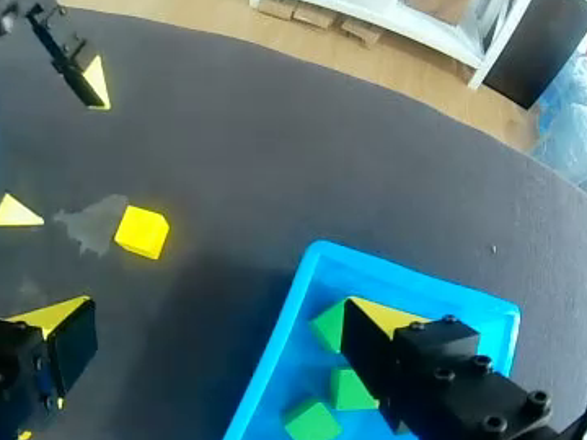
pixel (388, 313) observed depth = 4 inches
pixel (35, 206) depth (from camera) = 10 inches
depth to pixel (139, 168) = 11 inches
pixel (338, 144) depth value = 12 inches
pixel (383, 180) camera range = 12 inches
